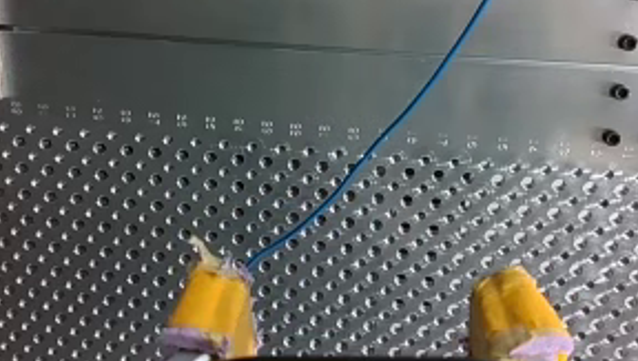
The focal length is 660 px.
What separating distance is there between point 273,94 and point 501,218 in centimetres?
17.7

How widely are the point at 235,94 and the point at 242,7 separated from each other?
57mm

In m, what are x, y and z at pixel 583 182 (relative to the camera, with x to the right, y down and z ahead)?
(0.176, 0.001, 0.435)

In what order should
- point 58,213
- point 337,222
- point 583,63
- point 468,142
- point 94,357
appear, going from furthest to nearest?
point 94,357, point 58,213, point 337,222, point 468,142, point 583,63

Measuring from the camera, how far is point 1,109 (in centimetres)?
48.6

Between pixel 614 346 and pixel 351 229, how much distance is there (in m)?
0.206

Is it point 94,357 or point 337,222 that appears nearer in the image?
point 337,222

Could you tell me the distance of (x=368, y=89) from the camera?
17.32 inches

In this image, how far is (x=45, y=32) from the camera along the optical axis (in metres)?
0.465

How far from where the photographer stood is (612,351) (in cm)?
46.7

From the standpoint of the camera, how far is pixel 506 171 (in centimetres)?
44.1

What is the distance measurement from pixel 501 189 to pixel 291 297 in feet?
0.567

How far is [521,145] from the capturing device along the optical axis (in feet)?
1.426

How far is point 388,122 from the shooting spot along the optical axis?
44.4 centimetres

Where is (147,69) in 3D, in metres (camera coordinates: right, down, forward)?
(-0.116, -0.075, 0.460)

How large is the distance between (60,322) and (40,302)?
0.022m

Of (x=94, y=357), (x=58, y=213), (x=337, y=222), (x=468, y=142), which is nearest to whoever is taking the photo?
(x=468, y=142)

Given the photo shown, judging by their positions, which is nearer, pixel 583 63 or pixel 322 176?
pixel 583 63

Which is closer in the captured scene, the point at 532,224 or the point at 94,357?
the point at 532,224

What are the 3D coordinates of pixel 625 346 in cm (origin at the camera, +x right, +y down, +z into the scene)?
(21.8, 11.8, 46.5)

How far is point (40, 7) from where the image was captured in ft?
1.507

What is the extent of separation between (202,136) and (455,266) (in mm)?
200

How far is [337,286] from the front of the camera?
486 millimetres
